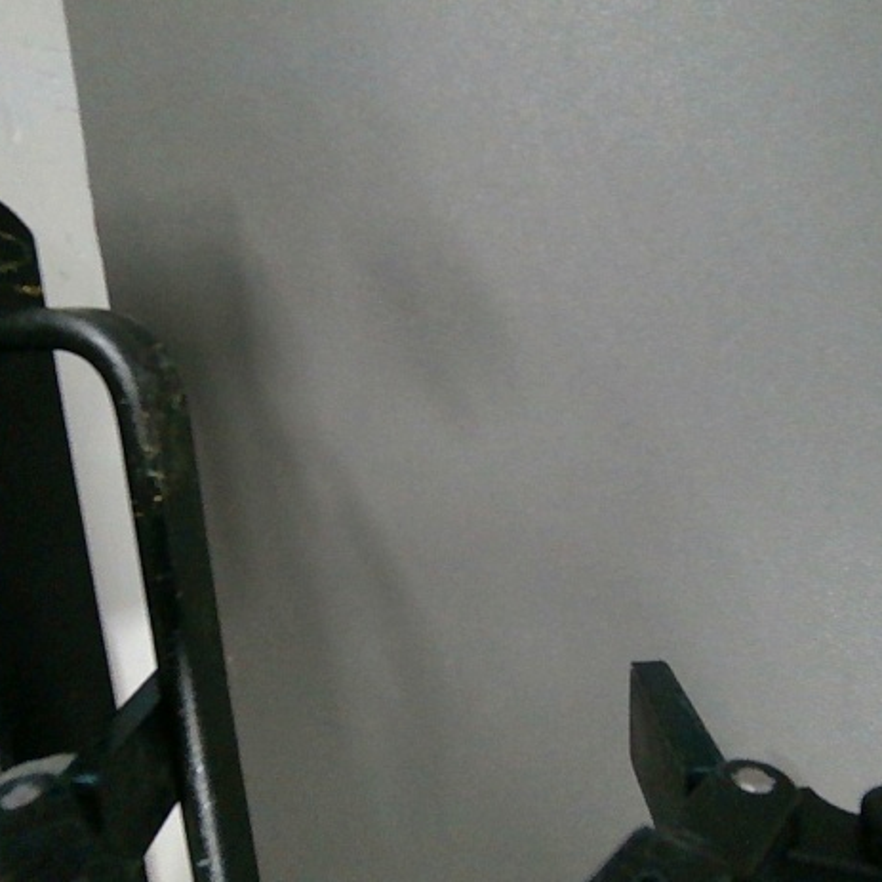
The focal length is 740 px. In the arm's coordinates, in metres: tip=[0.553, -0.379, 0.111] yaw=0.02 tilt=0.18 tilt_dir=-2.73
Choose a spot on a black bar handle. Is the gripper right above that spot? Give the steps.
Black bar handle: at (174, 540)
Going straight down, the gripper lands at: (490, 544)
Offset right in the picture ~ -0.032 m
Offset up in the picture ~ 0.051 m
Picture right, in the arm's axes = (cos(yaw), sin(yaw)) = (cos(0.02), sin(0.02)) = (1.000, 0.020)
Picture up, in the arm's axes = (-sin(yaw), cos(yaw)) = (-0.020, 1.000)
Move = offset right * picture right + offset up * picture up = -0.032 * (1.000, 0.020) + 0.051 * (-0.020, 1.000) = (-0.033, 0.050) m
Goal = tip + move = (0.553, -0.379) + (-0.033, 0.050) = (0.520, -0.329) m
Distance to move = sqrt((-0.033)**2 + 0.050**2) = 0.060 m
Lined up (within 0.02 m)? 0.060 >= 0.02, so no
